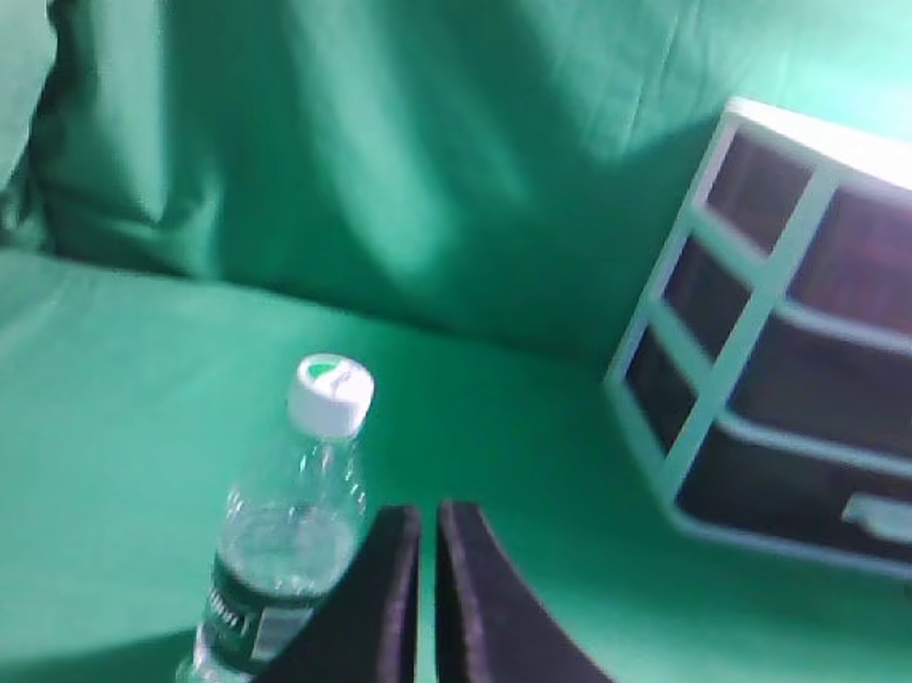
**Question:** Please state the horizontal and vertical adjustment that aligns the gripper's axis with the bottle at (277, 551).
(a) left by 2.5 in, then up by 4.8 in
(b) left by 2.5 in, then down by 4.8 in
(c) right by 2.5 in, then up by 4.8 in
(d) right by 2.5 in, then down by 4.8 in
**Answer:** (b)

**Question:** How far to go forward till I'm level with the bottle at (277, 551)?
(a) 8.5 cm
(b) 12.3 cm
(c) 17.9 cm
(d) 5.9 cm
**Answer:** (c)

